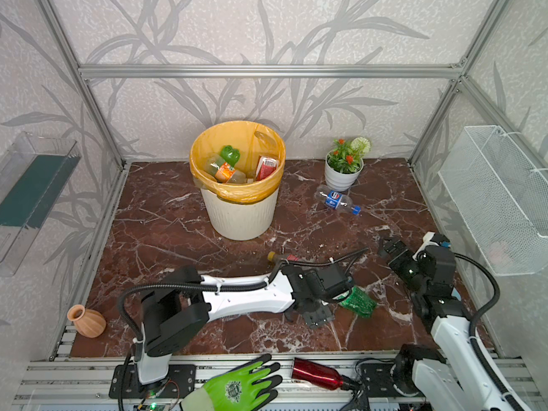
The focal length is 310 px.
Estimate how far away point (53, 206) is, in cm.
69.5
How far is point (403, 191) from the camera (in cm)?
113.6
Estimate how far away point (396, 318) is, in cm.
84.7
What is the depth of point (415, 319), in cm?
85.0
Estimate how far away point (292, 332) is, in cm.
82.6
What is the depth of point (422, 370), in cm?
62.0
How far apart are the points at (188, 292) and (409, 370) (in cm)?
51.2
